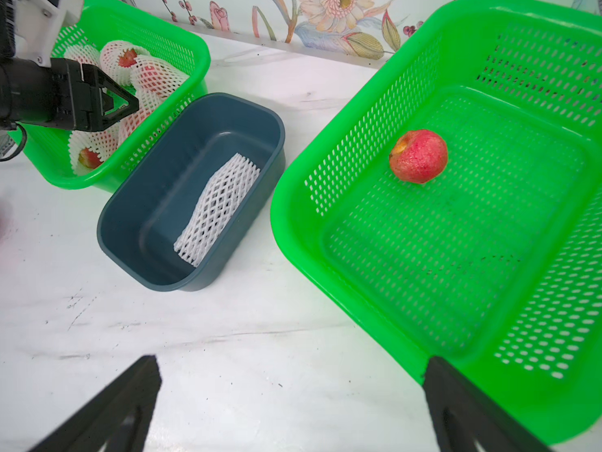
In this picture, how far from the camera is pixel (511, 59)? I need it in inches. ~13.2 in
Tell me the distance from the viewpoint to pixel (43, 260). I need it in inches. ~15.5 in
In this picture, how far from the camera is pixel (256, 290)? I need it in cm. ~33.1 cm
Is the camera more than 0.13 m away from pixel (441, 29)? Yes
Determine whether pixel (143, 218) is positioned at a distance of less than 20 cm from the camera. No
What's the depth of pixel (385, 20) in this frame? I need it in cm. ~40.7 cm
